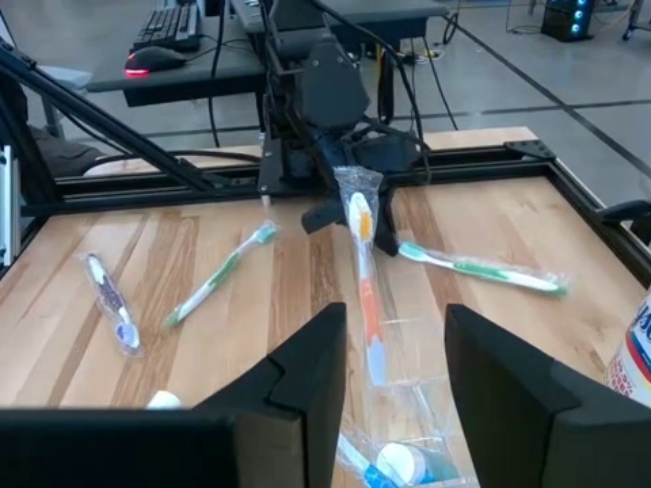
The z-distance from the camera to the point at x=147, y=115 is 3286 millimetres.
From the viewpoint of this photo, the point at x=369, y=399 is 376 millimetres away.
The vector from the point at x=274, y=326 to the point at x=460, y=389 has a length of 372 millimetres.
The point at x=638, y=35 is at a depth of 4435 millimetres.
